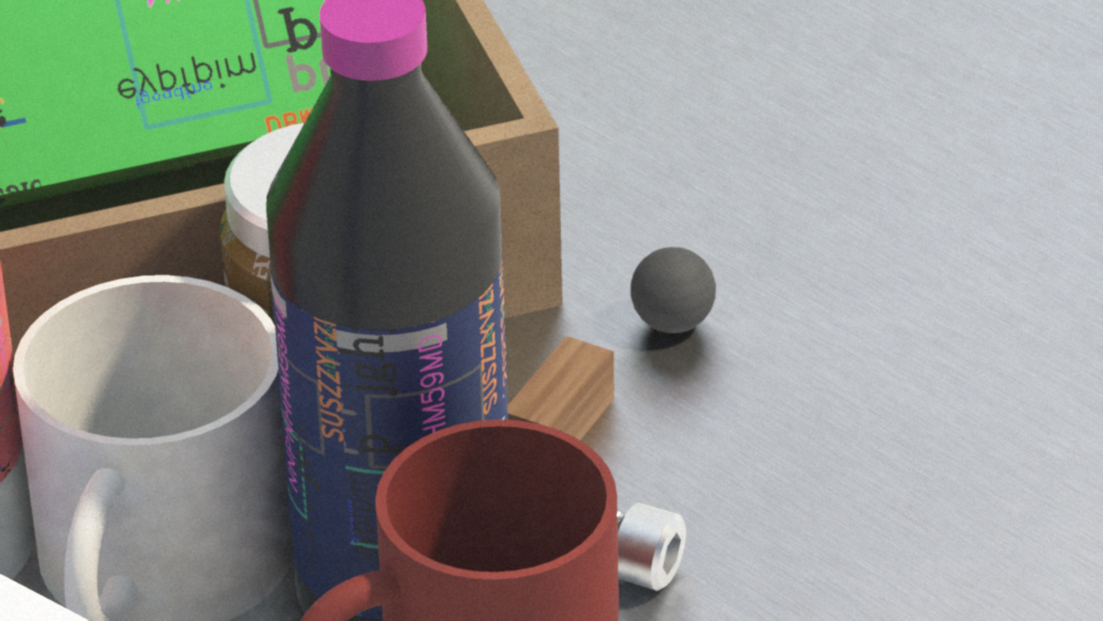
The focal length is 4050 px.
Operator: Quick one: the bottle at pixel [377, 285] nearer the lens than the surface at [123, 90]? Reply YES or NO.
Robot: YES
Operator: In this picture, how far from the camera is the block at pixel [568, 389]? Use a full sentence.
Robot: The camera sees the block at pixel [568, 389] at a depth of 1.32 meters.
Operator: what depth is the ball at pixel [673, 290] at
Use a full sentence.
Robot: The image puts the ball at pixel [673, 290] at a depth of 1.36 meters.
Operator: How far do you reckon the mug at pixel [161, 494] is from the ball at pixel [673, 290]? Use a full sentence.
Robot: As the crow flies, the mug at pixel [161, 494] to the ball at pixel [673, 290] is 0.21 meters.
Operator: Estimate the true distance between the surface at [293, 299] and the bottle at pixel [377, 285]. Use a full sentence.
Robot: Measured point to point, the surface at [293, 299] and the bottle at pixel [377, 285] are 0.03 meters apart.
